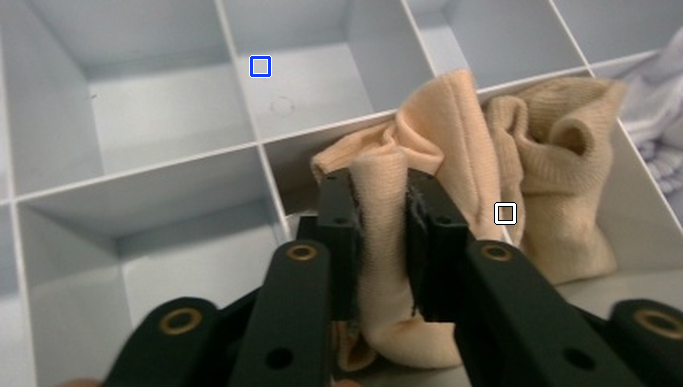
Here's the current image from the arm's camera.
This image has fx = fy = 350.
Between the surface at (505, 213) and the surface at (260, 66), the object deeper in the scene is the surface at (260, 66).
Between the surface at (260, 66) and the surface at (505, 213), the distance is 127 millimetres.
